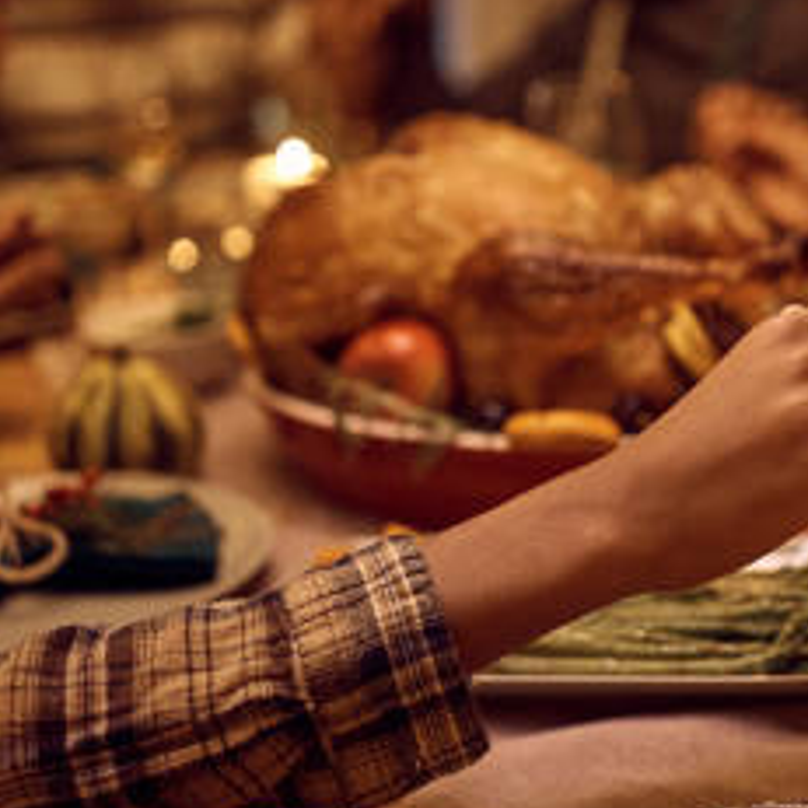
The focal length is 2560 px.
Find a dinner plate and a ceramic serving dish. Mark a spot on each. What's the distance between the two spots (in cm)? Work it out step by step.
Dinner plate: at (96, 606), depth ≈ 138.2 cm
Ceramic serving dish: at (404, 459), depth ≈ 148.7 cm
Difference across the image ≈ 17.7 cm
Depth difference = 148.7 − 138.2 = 10.5 cm
Straight-line distance = √(difference across the image² + depth difference²) = √(17.7² + 10.5²) = 20.6 cm
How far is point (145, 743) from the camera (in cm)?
111.2
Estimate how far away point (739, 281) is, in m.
1.482
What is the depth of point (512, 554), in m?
1.141
